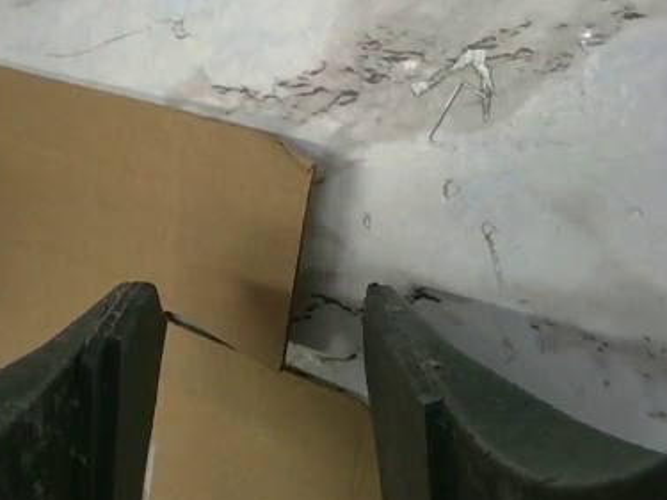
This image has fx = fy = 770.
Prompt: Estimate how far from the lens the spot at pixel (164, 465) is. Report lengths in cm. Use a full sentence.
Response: The range from the camera to the spot at pixel (164, 465) is 19.0 cm.

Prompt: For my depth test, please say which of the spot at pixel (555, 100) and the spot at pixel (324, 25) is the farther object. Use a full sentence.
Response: Between the spot at pixel (555, 100) and the spot at pixel (324, 25), the more distant from the lens is the spot at pixel (324, 25).

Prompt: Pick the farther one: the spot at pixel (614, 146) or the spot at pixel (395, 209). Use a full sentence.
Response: Of the spot at pixel (614, 146) and the spot at pixel (395, 209), the more distant from the viewpoint is the spot at pixel (395, 209).

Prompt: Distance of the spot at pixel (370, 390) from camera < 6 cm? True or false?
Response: False.

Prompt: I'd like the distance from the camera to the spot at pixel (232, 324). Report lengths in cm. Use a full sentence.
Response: The photo places the spot at pixel (232, 324) at a depth of 17.4 cm.

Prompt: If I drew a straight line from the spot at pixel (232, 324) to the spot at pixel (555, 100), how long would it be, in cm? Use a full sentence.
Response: The real-world distance between the spot at pixel (232, 324) and the spot at pixel (555, 100) is approximately 8.5 cm.

